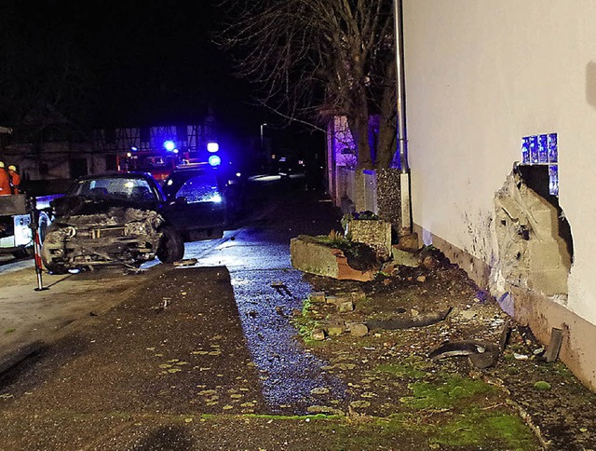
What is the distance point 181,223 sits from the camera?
13219mm

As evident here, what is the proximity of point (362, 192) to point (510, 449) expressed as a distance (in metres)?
11.6

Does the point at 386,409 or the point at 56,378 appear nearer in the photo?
the point at 386,409

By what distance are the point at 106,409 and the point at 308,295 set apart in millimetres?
4061

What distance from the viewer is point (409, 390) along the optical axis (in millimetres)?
5090

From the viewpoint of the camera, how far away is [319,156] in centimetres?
4500

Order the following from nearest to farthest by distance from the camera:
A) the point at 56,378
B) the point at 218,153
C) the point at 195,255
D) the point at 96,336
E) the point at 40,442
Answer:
1. the point at 40,442
2. the point at 56,378
3. the point at 96,336
4. the point at 195,255
5. the point at 218,153

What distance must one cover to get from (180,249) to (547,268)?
7.91 meters

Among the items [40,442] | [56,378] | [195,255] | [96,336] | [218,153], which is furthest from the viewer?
[218,153]

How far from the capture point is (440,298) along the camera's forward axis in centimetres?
761

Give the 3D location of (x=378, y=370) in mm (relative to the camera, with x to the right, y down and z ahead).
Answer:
(709, 1275, 5629)

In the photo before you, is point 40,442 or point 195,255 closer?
point 40,442

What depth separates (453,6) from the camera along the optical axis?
8.18m

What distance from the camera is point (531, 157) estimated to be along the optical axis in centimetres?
566

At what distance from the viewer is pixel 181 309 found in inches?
327

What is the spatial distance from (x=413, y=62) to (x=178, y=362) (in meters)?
7.23

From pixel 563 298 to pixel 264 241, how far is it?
10392mm

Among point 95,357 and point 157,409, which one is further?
point 95,357

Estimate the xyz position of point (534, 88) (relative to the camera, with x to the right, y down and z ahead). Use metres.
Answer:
(2.02, -1.17, 5.48)

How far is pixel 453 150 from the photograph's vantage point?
8578mm

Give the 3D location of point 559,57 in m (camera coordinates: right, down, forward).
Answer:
(2.01, -1.29, 4.92)

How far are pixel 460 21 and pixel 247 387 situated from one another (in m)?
5.18

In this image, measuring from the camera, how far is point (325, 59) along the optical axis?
17.4 metres
